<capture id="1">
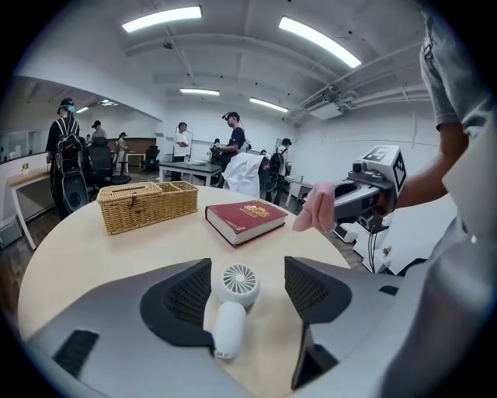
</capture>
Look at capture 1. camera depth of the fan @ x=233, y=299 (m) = 0.14
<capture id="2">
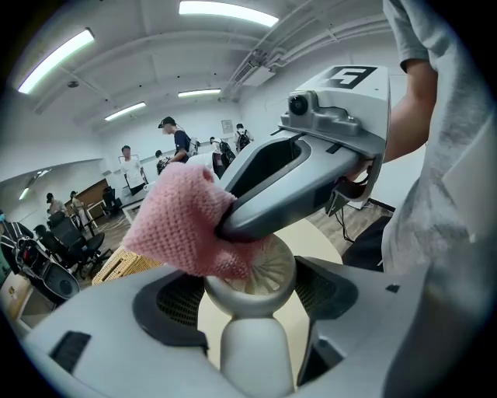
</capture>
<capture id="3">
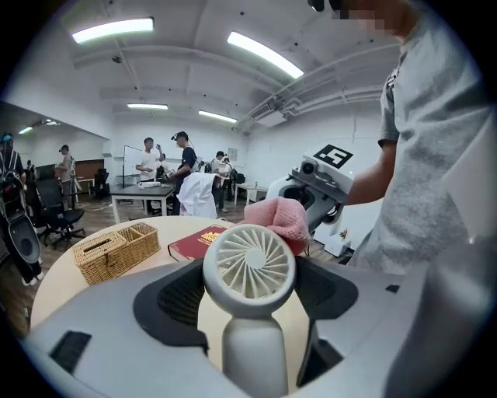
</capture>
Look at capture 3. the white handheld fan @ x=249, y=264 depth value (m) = 0.07
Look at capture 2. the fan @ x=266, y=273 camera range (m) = 0.05
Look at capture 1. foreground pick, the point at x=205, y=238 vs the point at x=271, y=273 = point at x=271, y=273
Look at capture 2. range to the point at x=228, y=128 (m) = 4.32
